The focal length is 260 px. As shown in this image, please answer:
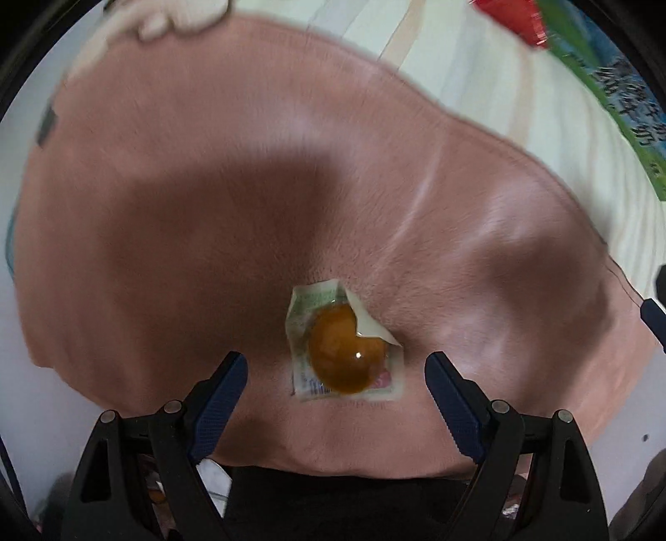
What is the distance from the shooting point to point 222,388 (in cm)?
8.7

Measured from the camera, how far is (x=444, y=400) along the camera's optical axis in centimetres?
9.0

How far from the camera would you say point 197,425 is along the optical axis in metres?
0.064

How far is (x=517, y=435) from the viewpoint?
5.2cm

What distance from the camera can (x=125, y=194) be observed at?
12.2 cm

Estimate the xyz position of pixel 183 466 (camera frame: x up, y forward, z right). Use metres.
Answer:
(-0.046, 0.044, -0.039)

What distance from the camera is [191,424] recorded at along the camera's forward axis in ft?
0.206

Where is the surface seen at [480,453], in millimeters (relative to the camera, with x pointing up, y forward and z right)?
(-52, 56, 45)

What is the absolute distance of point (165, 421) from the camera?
59mm

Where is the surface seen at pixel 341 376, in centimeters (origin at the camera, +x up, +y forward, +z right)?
(-4.4, 11.9, 0.4)

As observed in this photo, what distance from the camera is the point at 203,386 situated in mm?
82

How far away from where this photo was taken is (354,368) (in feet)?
0.384
